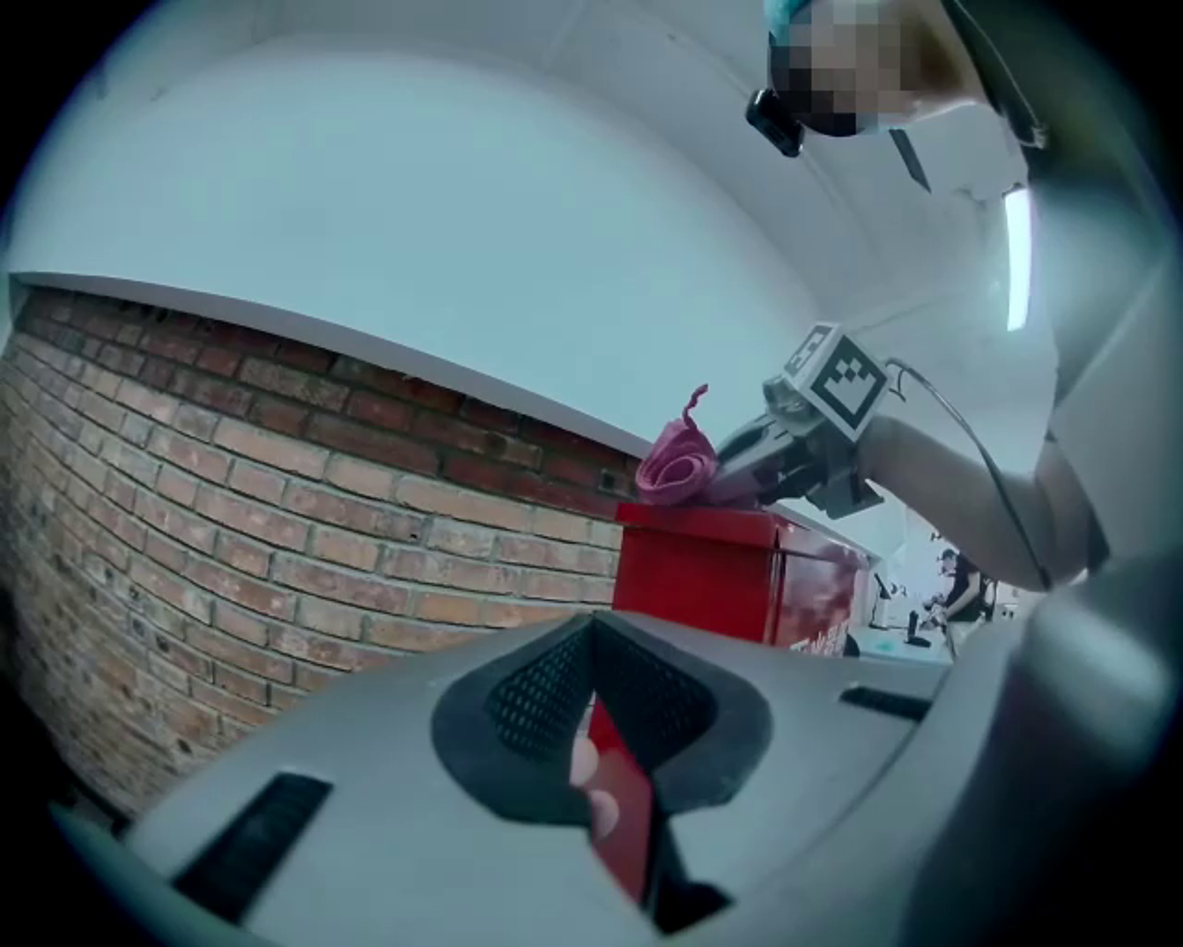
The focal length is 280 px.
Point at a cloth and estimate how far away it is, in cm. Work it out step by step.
Position in the image: (673, 463)
Edges: (661, 435), (715, 471)
Span in pixels = √((715 - 661)² + (471 - 435)²) = 65 px
Actual span ≈ 5.6 cm
Depth = focal length × actual span / span in pixels = 280 × 5.6 / 65 = 24.1 cm
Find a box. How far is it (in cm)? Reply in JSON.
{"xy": [731, 576], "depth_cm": 19.7}
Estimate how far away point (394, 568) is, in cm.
37.1
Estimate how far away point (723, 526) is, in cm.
19.9
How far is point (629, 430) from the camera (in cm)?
47.4
